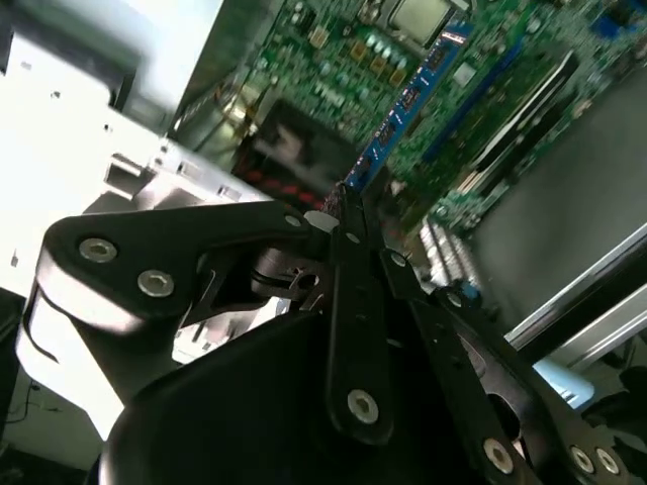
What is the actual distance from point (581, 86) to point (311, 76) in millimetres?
212

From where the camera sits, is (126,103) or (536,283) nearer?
(126,103)

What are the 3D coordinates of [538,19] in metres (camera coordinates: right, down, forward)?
(0.158, -0.160, 0.289)

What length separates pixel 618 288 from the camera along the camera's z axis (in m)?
0.220

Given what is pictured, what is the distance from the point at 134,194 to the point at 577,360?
0.529 m

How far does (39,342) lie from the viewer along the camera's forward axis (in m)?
0.082

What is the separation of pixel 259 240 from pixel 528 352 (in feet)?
0.723

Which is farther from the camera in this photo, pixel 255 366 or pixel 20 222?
pixel 20 222

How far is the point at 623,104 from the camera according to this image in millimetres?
292

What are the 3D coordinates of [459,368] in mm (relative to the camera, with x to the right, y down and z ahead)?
(30, 28, 87)

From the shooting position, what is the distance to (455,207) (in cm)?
37.3

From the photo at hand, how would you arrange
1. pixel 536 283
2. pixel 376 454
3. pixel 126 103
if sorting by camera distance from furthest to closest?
pixel 536 283 > pixel 126 103 > pixel 376 454

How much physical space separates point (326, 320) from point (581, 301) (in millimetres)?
206

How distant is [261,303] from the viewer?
11.3 cm

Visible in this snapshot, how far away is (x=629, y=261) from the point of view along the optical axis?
21.3cm

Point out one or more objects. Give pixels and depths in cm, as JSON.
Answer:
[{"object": "green motherboard", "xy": [334, 81], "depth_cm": 31.9}, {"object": "board", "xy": [409, 96], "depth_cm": 16.9}]

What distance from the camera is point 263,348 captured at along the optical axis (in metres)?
0.077

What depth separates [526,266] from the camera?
0.306m
